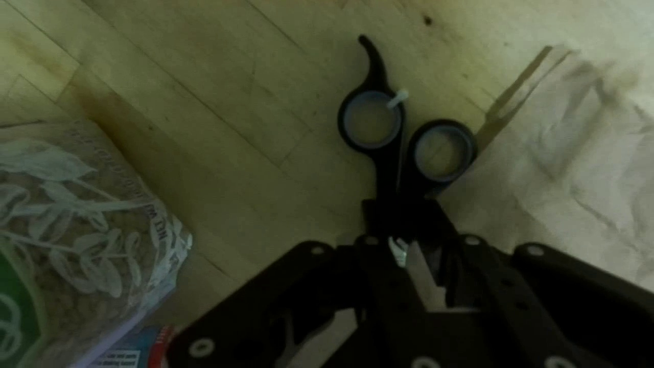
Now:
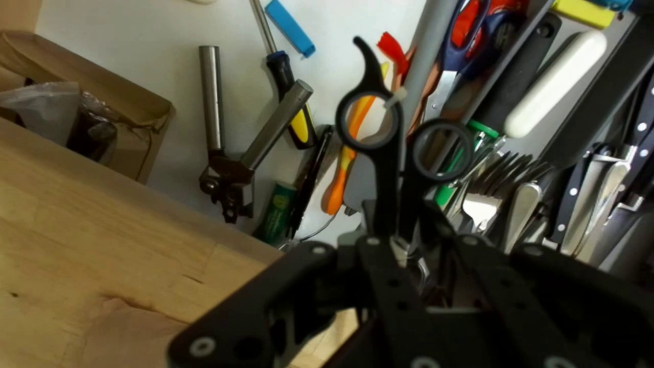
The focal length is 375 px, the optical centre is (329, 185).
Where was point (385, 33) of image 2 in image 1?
out of view
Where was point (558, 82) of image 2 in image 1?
out of view
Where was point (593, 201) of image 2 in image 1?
out of view
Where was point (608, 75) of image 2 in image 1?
out of view
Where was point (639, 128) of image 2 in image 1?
out of view
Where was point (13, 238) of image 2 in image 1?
out of view
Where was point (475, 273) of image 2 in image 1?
on the gripper
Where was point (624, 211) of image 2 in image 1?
out of view
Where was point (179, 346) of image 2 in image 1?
on the gripper
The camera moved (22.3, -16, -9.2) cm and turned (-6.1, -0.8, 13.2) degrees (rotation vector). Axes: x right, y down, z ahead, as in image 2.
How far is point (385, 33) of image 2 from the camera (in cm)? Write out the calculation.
Same point in image 1: out of view, so can't triangulate
Depth by eye ≈ 35.4 cm
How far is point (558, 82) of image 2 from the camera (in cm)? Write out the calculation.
Same point in image 1: out of view, so can't triangulate
Depth by eye ≈ 33.5 cm
